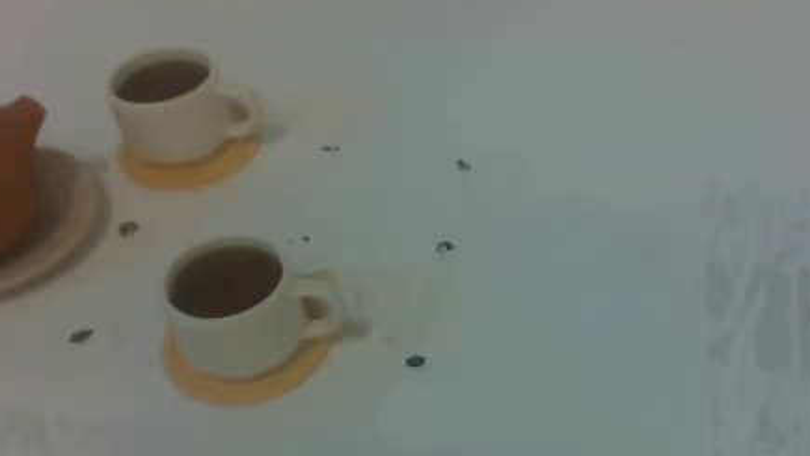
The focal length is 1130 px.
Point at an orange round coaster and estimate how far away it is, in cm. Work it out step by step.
Position in the image: (194, 175)
Endpoints: (122, 168), (248, 163)
Apparent size = √((248 - 122)² + (168 - 163)²) = 126 px
Real size ≈ 6.4 cm
Distance = focal length · real size / apparent size = 1130 · 6.4 / 126 = 57.4 cm
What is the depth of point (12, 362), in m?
0.502
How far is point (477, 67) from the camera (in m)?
0.625
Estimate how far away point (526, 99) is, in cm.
60.1
